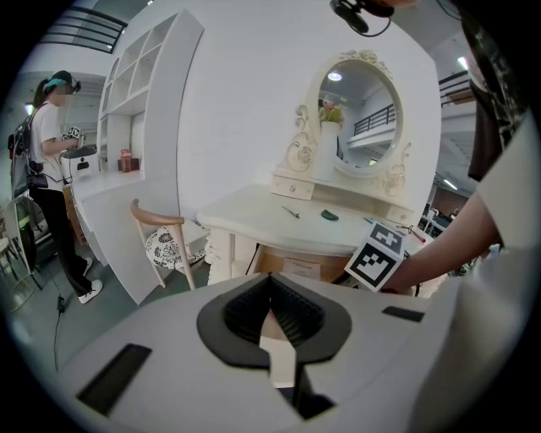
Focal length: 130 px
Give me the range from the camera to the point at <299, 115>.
0.480m
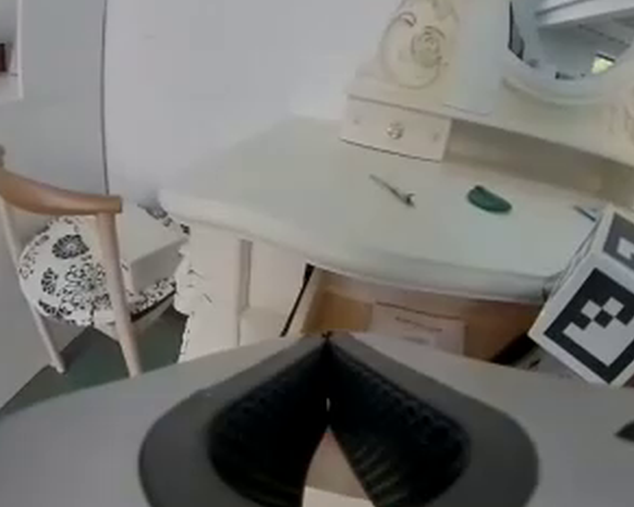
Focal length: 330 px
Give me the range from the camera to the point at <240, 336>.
0.387m
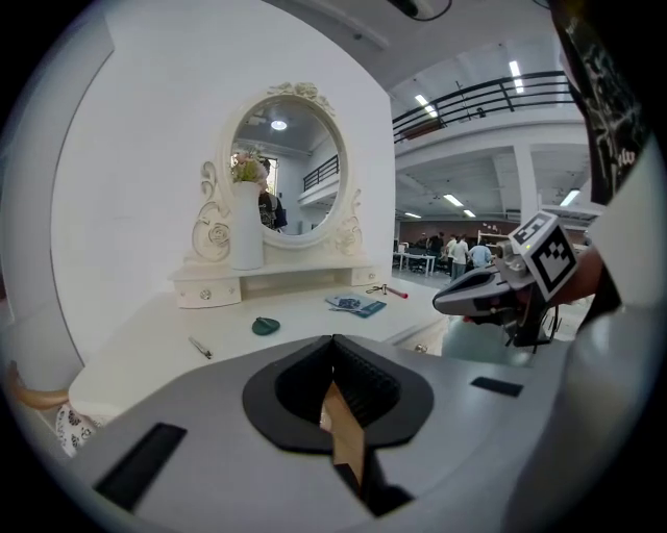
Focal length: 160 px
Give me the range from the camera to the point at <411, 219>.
4.889m
